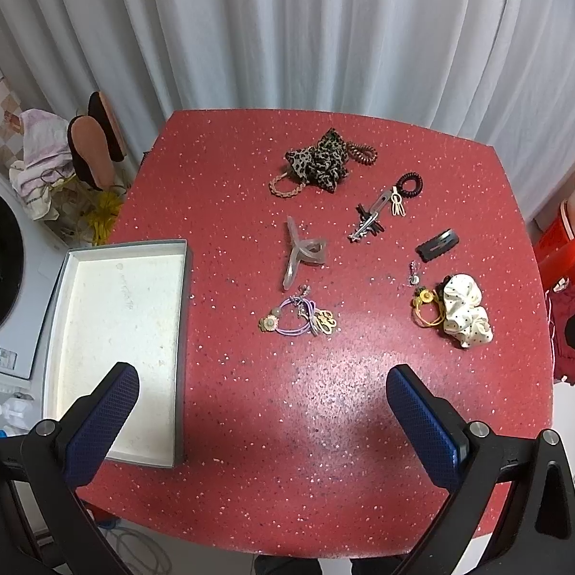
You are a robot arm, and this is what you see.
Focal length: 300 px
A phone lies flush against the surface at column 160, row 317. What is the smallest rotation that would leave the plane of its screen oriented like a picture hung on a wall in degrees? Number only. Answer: 88
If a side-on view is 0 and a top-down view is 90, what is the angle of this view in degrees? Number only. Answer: 67
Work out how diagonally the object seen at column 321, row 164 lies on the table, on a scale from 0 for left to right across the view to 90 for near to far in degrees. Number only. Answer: 41
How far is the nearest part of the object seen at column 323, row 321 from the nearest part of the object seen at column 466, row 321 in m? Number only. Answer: 0.141
